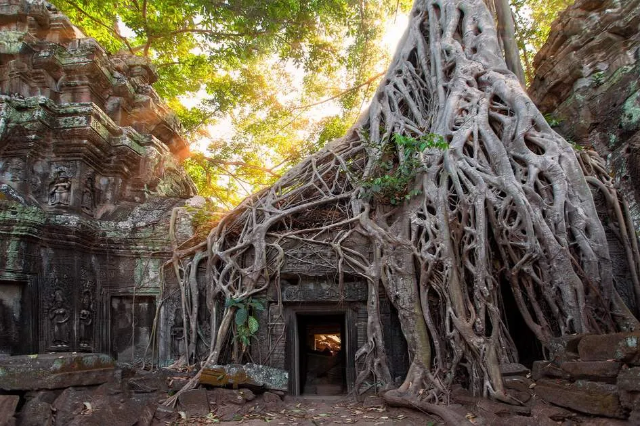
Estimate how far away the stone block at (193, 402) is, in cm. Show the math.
Edge pixels: (177, 402), (209, 402)
Physical size ≈ 29.6 cm
Size in the image = 209 - 177 = 32 px
Focal length ≈ 460 px
Distance = focal length · physical size / size in the image = 460 · 29.6 / 32 = 425.5 cm
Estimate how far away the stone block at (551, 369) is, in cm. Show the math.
Edge pixels: (531, 374), (569, 373)
Physical size ≈ 27.7 cm
Size in the image = √((569 - 531)² + (374 - 373)²) = 38 px
Distance = focal length · physical size / size in the image = 460 · 27.7 / 38 = 335.3 cm
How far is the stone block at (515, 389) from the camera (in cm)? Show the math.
Edge pixels: (503, 381), (531, 381)
Physical size ≈ 22.1 cm
Size in the image = 531 - 503 = 28 px
Distance = focal length · physical size / size in the image = 460 · 22.1 / 28 = 363.1 cm
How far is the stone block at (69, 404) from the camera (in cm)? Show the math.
Edge pixels: (52, 406), (92, 406)
Physical size ≈ 29.6 cm
Size in the image = 92 - 52 = 40 px
Distance = focal length · physical size / size in the image = 460 · 29.6 / 40 = 340.4 cm
